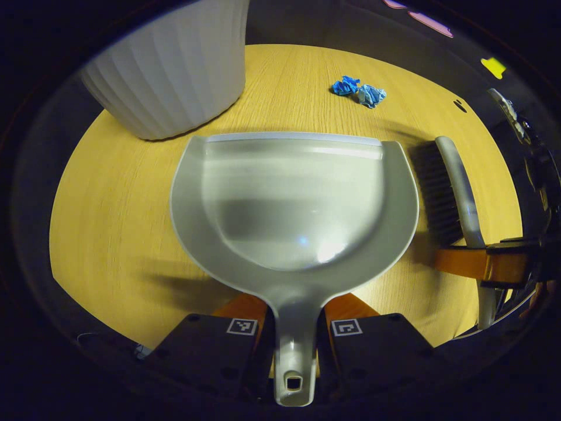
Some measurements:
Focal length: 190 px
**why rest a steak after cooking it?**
So it keeps its juices when cut

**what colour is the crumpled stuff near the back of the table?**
Mostly blue

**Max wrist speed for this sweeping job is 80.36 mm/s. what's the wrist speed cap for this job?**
The wrist speed is capped at 80.36 mm/s.

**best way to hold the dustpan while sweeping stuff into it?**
By the handle, front lip flat on the surface

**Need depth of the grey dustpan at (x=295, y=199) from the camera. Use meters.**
0.155 m

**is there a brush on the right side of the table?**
Yes, there is

